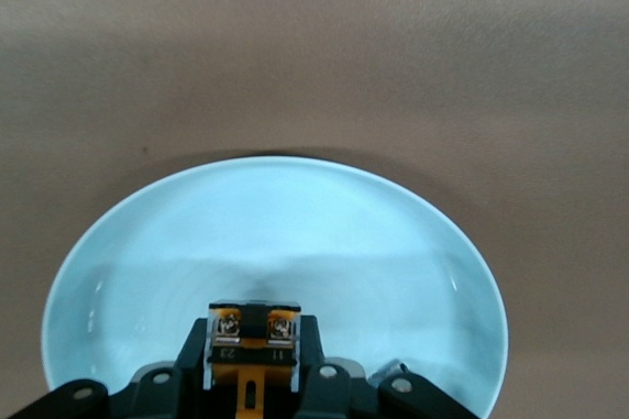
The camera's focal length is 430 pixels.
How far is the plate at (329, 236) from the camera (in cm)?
15.9
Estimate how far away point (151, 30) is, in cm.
14.3
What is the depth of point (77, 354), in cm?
17.7
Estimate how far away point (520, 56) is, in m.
0.15
